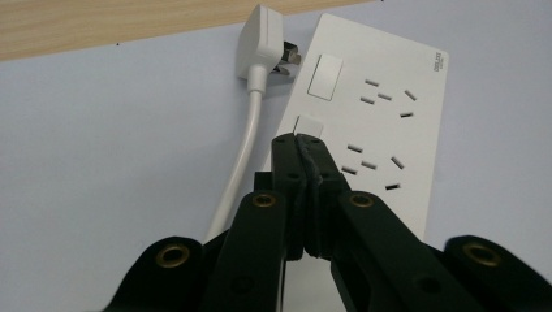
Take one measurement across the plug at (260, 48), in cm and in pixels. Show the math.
Real size ≈ 3.7 cm
Opposite edges: (236, 70), (282, 31)
Size in the image = √((282 − 236)² + (70 − 31)²) = 60 px
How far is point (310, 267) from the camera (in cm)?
12.2
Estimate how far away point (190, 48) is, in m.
0.19
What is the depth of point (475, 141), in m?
0.18
